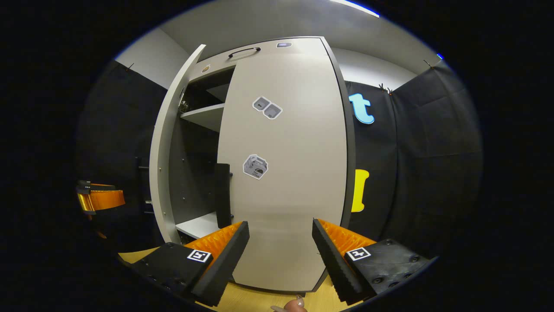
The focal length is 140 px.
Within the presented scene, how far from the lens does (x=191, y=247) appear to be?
0.072 meters

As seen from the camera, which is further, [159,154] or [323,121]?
[159,154]

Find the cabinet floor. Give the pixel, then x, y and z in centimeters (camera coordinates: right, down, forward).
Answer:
[197, 225], at (-30.0, 27.7, 39.7)

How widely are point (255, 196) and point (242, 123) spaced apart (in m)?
0.153

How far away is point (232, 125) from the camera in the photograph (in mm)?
251

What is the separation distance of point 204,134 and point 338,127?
0.515m

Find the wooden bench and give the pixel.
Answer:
(268, 299)

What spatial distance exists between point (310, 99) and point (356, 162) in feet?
2.640

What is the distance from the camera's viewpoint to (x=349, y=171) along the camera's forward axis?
0.211 m

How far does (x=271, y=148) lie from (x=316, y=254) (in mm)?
250

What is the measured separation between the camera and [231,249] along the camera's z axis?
3.32 inches

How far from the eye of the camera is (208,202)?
21.19 inches

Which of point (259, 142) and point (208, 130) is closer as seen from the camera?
point (259, 142)

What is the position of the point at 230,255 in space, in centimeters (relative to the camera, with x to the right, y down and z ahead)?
(-3.7, 8.4, 7.8)

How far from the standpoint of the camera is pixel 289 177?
0.227 meters

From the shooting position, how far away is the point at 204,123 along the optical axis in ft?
1.549

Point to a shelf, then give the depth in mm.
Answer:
[203, 116], 402 mm

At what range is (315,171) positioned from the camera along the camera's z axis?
22.1 cm

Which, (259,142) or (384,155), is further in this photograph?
(384,155)

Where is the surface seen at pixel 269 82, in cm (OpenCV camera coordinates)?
(-1.7, -18.2, 24.9)
